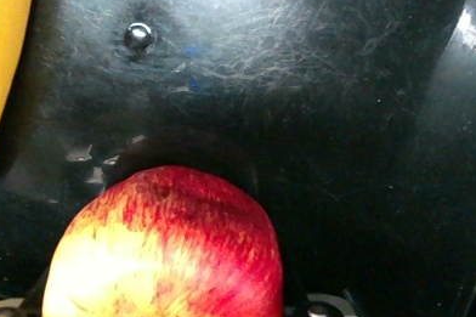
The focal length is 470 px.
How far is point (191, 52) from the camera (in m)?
0.17
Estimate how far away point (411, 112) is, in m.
0.17
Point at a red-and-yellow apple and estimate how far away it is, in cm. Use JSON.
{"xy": [164, 281], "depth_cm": 11.0}
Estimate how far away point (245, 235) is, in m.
0.12
